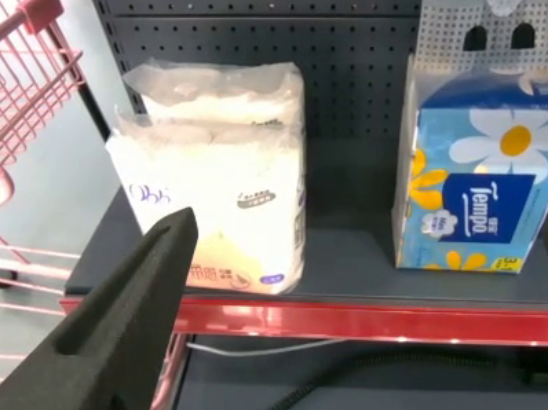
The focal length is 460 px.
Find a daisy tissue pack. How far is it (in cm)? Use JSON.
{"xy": [494, 110], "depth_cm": 35.2}
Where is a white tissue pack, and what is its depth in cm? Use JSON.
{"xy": [216, 164], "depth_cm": 38.3}
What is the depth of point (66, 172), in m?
1.336
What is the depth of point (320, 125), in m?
0.645
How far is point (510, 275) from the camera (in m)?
0.490
